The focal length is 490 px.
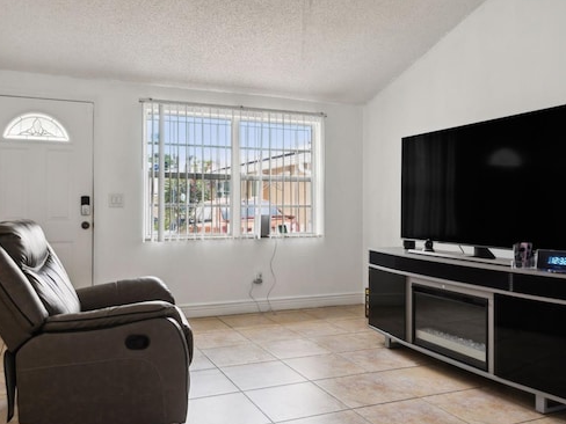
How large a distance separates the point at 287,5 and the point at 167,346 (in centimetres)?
266

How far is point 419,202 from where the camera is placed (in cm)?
377

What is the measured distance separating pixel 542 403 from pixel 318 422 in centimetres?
119

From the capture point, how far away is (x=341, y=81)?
4901 millimetres

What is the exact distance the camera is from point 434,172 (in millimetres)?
3613

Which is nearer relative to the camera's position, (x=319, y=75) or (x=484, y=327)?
(x=484, y=327)

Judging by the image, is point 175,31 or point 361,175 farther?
point 361,175

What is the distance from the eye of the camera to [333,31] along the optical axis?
4.07 metres

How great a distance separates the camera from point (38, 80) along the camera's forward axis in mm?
4139

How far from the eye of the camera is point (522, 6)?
3615mm

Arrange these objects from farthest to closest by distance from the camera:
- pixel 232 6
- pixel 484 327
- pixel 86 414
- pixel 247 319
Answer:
pixel 247 319 > pixel 232 6 > pixel 484 327 > pixel 86 414

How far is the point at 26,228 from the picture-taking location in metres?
2.50

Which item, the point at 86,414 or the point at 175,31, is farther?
the point at 175,31

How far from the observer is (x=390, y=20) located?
158 inches

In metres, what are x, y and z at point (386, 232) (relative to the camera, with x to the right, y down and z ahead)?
(1.06, 0.21, 5.09)

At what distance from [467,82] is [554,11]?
85 centimetres

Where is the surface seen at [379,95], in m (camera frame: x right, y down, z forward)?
(1.01, -1.23, 5.21)

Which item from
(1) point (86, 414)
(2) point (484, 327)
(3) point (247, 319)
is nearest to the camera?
(1) point (86, 414)

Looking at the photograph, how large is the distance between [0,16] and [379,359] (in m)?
3.64

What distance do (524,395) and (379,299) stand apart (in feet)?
3.92

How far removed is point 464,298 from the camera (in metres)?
3.08

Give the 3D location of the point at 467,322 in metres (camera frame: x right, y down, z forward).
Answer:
(1.14, 0.68, 3.09)

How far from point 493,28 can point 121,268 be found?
3.68 meters
